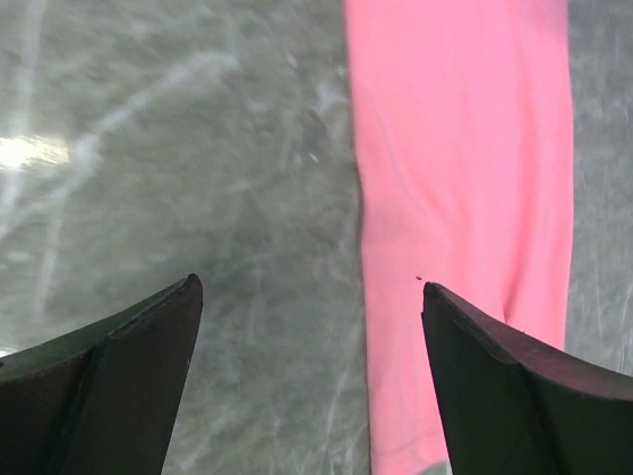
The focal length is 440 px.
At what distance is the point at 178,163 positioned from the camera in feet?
0.759

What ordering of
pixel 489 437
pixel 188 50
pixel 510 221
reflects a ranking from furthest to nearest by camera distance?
pixel 510 221, pixel 188 50, pixel 489 437

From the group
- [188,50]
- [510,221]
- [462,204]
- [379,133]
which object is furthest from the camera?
[510,221]

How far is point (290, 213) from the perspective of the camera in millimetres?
260

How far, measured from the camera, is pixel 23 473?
6.9 cm

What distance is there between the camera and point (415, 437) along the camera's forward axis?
0.992ft

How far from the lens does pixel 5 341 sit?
20.3 centimetres

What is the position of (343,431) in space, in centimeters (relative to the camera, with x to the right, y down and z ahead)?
(1.8, 12.5, 28.5)

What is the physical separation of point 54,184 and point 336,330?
0.568ft

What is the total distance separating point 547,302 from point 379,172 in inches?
7.51

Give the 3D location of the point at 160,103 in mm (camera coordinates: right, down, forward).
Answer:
(-79, -68, 226)

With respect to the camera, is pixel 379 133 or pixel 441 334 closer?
pixel 441 334

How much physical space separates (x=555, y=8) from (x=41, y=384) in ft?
1.390

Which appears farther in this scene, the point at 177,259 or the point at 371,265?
the point at 371,265

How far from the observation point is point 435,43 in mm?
299

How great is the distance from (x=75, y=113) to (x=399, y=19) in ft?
0.661

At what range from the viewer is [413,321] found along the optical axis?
30.3cm

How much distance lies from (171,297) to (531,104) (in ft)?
1.066

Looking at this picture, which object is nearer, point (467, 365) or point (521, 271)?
point (467, 365)

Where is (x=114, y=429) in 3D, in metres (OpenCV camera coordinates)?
(-0.042, 0.040, 0.093)

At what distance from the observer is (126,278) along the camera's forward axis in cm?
22.3

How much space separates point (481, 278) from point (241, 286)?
0.604 feet

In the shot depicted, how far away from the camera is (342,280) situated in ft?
0.913
